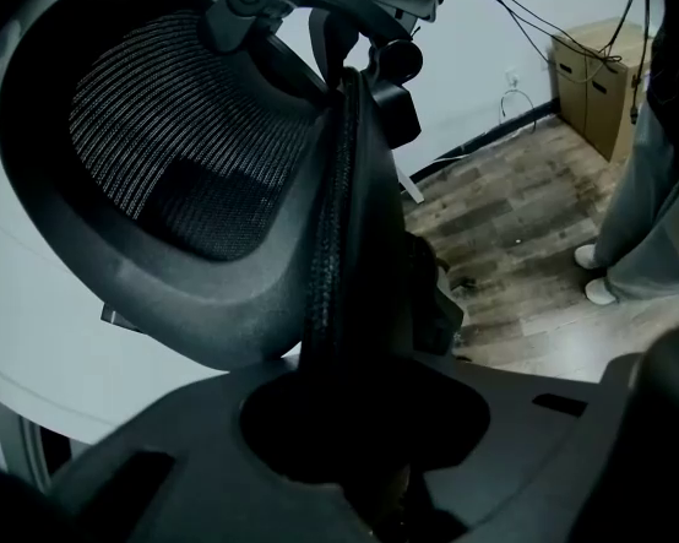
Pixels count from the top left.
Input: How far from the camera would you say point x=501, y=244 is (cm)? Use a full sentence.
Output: In this image, the depth of point x=501, y=244 is roughly 73.7 cm.
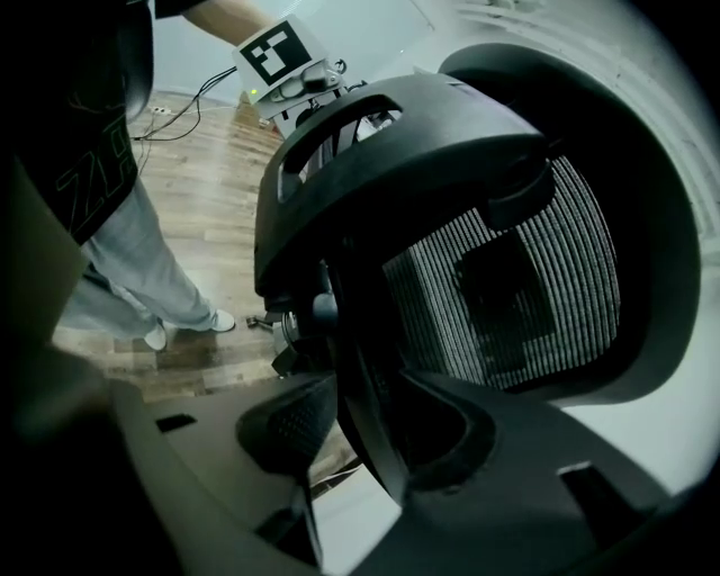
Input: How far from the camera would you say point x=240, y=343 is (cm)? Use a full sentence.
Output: In this image, the depth of point x=240, y=343 is roughly 79.3 cm.
